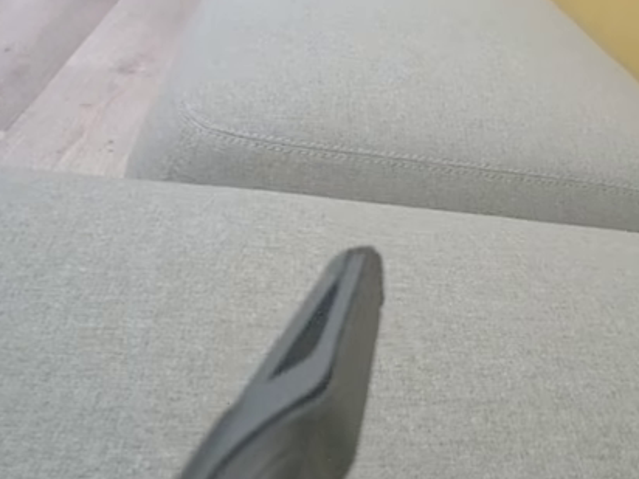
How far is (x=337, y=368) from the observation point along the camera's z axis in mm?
88

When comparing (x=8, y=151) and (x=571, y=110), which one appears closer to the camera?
(x=571, y=110)

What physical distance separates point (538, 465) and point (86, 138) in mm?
1137

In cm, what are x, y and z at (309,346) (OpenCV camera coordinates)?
(-0.1, 1.3, 9.7)

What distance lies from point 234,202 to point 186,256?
0.081 metres

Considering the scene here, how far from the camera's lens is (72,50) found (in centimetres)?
162.3

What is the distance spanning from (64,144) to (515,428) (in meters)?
1.108

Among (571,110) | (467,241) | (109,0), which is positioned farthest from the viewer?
(109,0)

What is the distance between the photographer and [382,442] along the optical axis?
29.1 cm

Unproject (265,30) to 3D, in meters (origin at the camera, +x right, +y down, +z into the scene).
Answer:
(-0.051, -0.208, 0.782)

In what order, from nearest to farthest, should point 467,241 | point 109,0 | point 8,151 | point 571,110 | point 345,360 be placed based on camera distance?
point 345,360
point 467,241
point 571,110
point 8,151
point 109,0

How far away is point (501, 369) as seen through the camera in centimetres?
33.2

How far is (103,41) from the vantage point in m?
1.698

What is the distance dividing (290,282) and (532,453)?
0.475ft

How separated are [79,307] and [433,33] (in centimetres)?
58.5

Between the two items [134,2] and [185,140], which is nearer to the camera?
[185,140]

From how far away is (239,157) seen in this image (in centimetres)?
62.6

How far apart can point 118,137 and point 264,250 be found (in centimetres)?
98.3

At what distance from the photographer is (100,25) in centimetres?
177.9

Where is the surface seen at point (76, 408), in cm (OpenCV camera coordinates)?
(-8.2, 5.9, 29.9)

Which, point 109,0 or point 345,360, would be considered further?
point 109,0

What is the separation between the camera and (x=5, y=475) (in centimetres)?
27.2

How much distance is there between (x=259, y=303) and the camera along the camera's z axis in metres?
0.361
